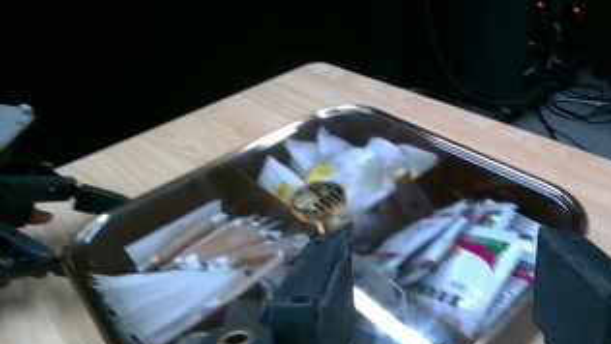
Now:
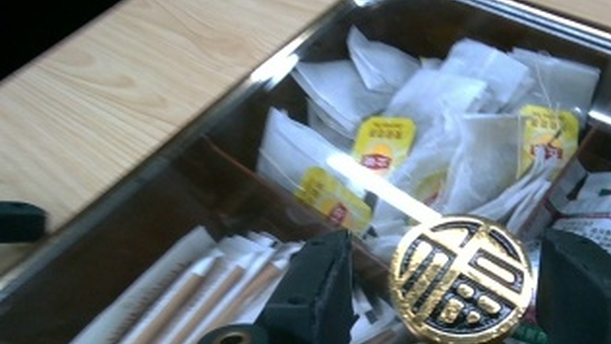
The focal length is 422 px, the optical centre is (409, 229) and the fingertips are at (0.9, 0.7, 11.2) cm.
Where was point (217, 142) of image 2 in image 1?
[237, 166]
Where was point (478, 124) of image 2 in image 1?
[365, 169]
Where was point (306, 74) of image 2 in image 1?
[292, 145]
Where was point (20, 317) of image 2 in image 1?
[109, 230]
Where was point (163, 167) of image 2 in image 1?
[206, 173]
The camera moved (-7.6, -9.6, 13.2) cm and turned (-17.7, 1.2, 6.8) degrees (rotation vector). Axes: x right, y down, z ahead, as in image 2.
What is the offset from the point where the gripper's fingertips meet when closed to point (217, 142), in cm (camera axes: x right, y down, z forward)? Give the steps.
In image 1: (237, 166)
Lens distortion: small
Without the rotation = (237, 166) rotated by (17.7, -1.2, -6.8) degrees = (195, 45)
Shift in y = 45 - 142 = -97 px
Pixels from centre = 45 - 229 = -184 px
Depth = (focal length * move down - pixels from centre * move ahead) / shift = (422 * (-9.6) - (-184) * 13.2) / (-97) = (-4051.2 - (-2428.8)) / (-97) = -1622.4 / (-97) = 16.7 cm
Right of the camera = (x - centre x) * depth / focal length = (217 - 409) * 16.7 / 422 = -7.6 cm
Down from the camera = (y - centre y) * depth / focal length = (142 - 229) * 16.7 / 422 = -3.4 cm
Offset = (right, down, depth) - fingertips = (-7.6, -3.4, 16.7) - (0.9, 0.7, 11.2) = (-8.5, -4.1, 5.5) cm
Is that point where the fingertips would close? no
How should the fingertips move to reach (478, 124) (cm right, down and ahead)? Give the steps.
In image 1: (365, 169)
Lens distortion: small
Without the rotation = (365, 169) rotated by (17.7, -1.2, -6.8) degrees = (335, 32)
Shift in x = 335 - 478 = -143 px
Pixels from centre = 335 - 409 = -74 px
Depth = (focal length * move right - pixels from centre * move ahead) / shift = (422 * (-7.6) - (-74) * 13.2) / (-143) = (-3207.2 - (-976.8)) / (-143) = -2230.4 / (-143) = 15.6 cm
Right of the camera = (x - centre x) * depth / focal length = (478 - 409) * 15.6 / 422 = 2.6 cm
Down from the camera = (y - centre y) * depth / focal length = (124 - 229) * 15.6 / 422 = -3.9 cm
Offset = (right, down, depth) - fingertips = (2.6, -3.9, 15.6) - (0.9, 0.7, 11.2) = (1.7, -4.6, 4.4) cm
Is that point where the fingertips would close? no
